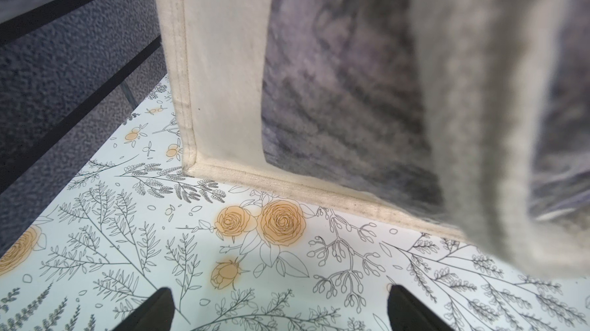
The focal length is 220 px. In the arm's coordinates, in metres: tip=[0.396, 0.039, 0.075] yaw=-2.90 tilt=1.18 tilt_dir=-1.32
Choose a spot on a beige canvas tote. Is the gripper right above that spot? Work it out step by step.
Beige canvas tote: pixel (225, 77)
Where the gripper would land: (279, 323)
Gap right in the image: about -0.031 m
Gap up in the image: about 0.101 m
Image right, in the arm's axes = (cos(yaw), sin(yaw)) = (cos(-2.90), sin(-2.90)) = (-0.971, -0.239)
Image up, in the arm's axes = (-sin(yaw), cos(yaw)) = (0.239, -0.971)
Move = gap right * image right + gap up * image up = -0.031 * (-0.971, -0.239) + 0.101 * (0.239, -0.971) = (0.054, -0.091) m
New position = tip + move = (0.396, 0.039) + (0.054, -0.091) = (0.450, -0.052) m
Distance to move = sqrt(0.054^2 + (-0.091)^2) = 0.106 m
Lined up (within 0.02 m)? 0.106 >= 0.02, so no
